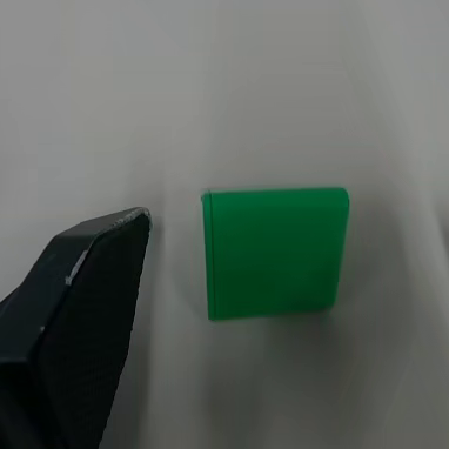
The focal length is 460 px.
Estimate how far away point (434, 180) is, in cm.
13.9
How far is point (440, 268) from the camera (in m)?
0.123
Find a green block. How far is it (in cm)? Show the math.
Location: (275, 250)
Edge pixels: (205, 256), (344, 249)
Apparent span = sqrt((344 - 205)**2 + (256 - 249)**2) = 139 px
Actual span ~ 3.1 cm
Distance from the camera = focal length * actual span / apparent span = 460 * 3.1 / 139 = 10.3 cm
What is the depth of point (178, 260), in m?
0.116
